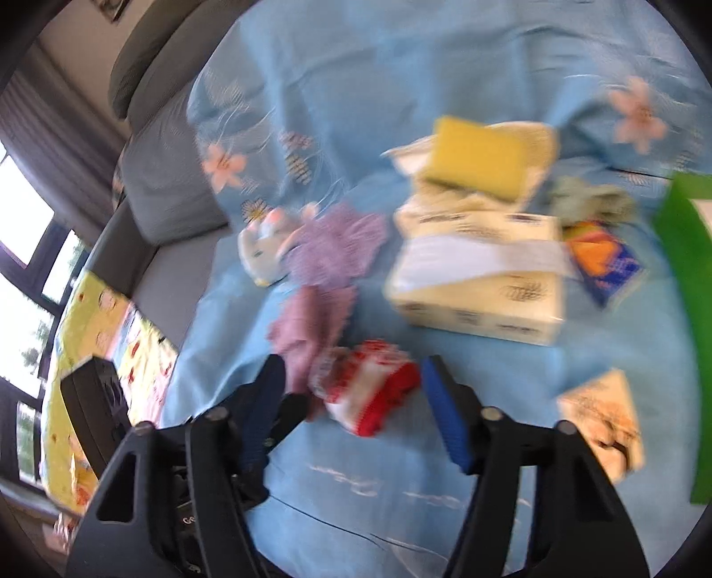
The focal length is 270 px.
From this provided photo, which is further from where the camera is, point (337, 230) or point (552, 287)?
point (337, 230)

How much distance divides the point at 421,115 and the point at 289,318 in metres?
0.258

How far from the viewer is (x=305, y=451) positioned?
20.4cm

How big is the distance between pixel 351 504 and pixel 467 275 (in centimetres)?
18.7

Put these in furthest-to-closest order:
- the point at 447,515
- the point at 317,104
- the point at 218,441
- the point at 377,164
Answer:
the point at 377,164 → the point at 317,104 → the point at 447,515 → the point at 218,441

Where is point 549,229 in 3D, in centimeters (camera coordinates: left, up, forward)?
(-13.9, 4.4, 15.7)

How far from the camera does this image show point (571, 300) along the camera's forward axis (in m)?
0.166

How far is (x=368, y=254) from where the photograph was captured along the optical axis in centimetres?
24.9

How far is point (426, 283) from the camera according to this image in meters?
0.157

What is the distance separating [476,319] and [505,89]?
0.234 metres

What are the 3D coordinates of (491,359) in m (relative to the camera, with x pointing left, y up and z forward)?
(-0.099, -0.050, 0.179)

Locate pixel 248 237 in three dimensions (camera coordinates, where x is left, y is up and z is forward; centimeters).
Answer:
(14.2, 6.9, 33.0)

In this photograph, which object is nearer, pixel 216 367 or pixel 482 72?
pixel 482 72

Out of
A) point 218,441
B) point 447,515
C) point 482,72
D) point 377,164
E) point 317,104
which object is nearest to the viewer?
point 218,441

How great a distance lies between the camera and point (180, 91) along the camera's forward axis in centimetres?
37.9

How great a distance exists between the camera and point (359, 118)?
0.944 feet

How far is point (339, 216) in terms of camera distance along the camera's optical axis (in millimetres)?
296

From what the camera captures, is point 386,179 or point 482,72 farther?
point 386,179

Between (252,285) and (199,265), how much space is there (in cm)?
19.5

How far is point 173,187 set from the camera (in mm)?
456

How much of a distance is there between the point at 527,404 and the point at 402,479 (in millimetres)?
103

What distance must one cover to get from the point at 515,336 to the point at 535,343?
18 millimetres

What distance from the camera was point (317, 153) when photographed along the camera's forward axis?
350mm
